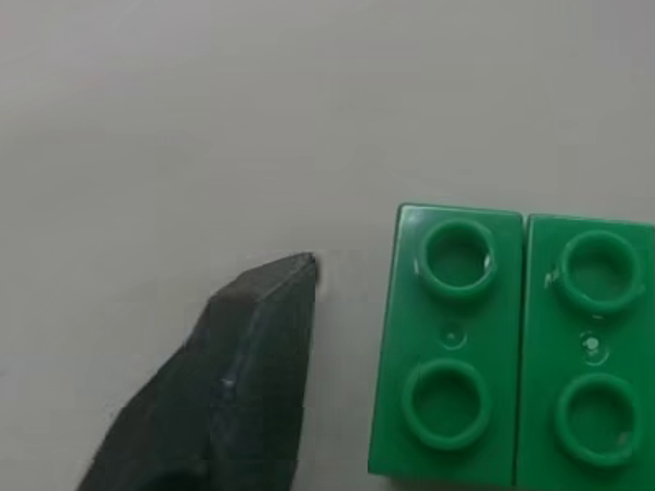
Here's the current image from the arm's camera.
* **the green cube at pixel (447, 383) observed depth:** 3 inches
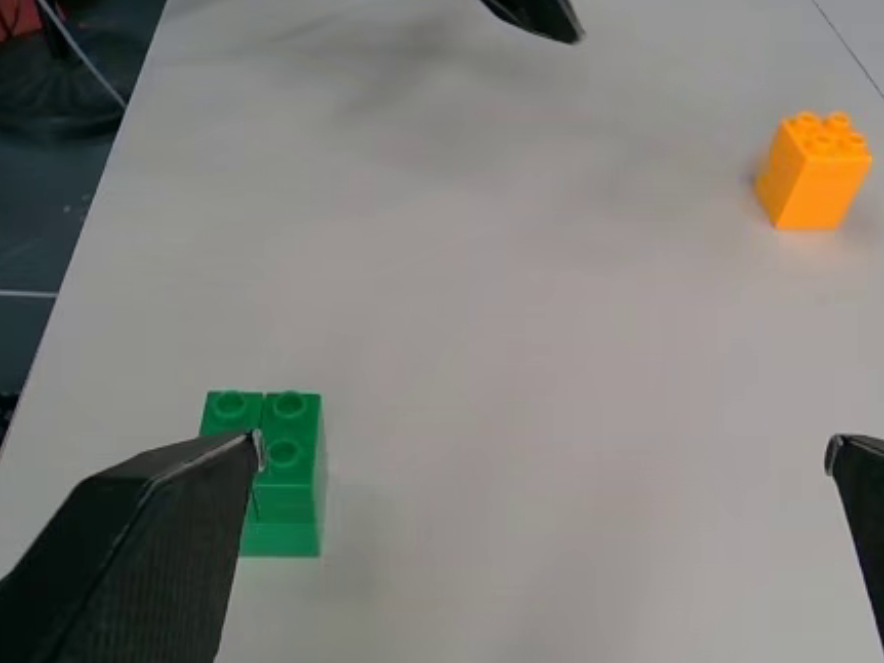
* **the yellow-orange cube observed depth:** 13 inches
